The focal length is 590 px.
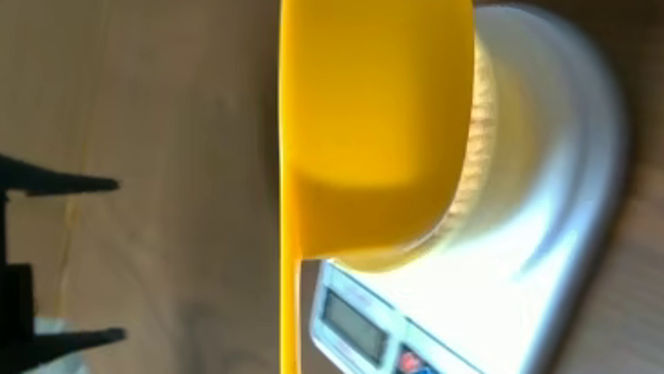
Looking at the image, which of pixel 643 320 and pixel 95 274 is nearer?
pixel 643 320

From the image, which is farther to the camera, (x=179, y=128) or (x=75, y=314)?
(x=75, y=314)

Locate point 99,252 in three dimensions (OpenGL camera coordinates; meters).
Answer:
(-0.340, -0.096, -0.833)

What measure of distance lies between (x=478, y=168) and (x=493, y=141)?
0.012 meters

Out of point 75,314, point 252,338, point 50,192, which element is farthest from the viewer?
point 75,314

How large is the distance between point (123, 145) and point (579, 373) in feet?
2.230

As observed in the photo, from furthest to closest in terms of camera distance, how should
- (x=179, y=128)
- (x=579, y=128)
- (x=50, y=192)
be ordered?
(x=179, y=128) > (x=50, y=192) > (x=579, y=128)

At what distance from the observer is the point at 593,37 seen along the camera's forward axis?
0.920 feet

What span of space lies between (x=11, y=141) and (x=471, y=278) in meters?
0.858

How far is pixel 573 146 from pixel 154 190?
538mm

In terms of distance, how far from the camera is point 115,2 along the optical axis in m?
0.900

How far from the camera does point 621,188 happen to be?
25.9cm

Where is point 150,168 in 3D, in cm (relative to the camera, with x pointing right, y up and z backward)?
(-22.0, 2.2, -70.5)

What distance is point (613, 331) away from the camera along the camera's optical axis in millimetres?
254

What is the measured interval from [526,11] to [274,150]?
9.77 inches

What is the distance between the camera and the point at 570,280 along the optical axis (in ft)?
0.840

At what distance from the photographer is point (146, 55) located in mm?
759

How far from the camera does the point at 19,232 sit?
3.139 feet

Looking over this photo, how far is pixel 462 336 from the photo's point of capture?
0.946 ft

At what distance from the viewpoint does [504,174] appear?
228 millimetres

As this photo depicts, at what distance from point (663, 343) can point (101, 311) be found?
0.731 m

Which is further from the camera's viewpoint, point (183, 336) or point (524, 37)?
point (183, 336)

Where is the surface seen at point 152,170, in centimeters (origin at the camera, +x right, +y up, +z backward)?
(-21.6, 1.9, -69.9)
